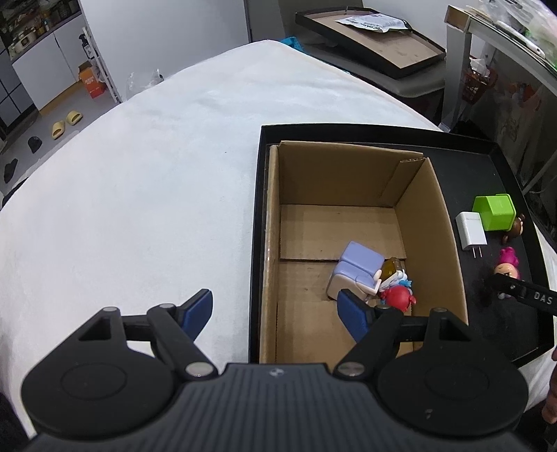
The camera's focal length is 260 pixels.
pixel of the white cloth	(139, 209)
distance from point (337, 425) to the black tray at (463, 167)	42.4 centimeters
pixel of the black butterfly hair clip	no black butterfly hair clip in this image
spatial distance the plain brown cardboard box at (428, 223) to point (72, 219)	49.1 centimeters
sensor-to-lavender block at (359, 264) distance	21.7 centimeters
